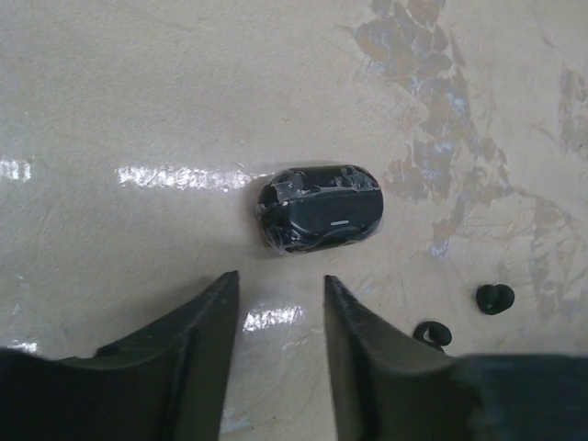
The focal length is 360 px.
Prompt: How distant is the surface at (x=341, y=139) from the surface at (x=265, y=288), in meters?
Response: About 0.090 m apart.

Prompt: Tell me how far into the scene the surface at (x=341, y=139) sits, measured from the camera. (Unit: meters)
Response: The depth is 0.196 m.

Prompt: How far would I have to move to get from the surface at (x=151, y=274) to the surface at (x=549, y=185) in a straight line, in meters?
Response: The distance is about 0.318 m.

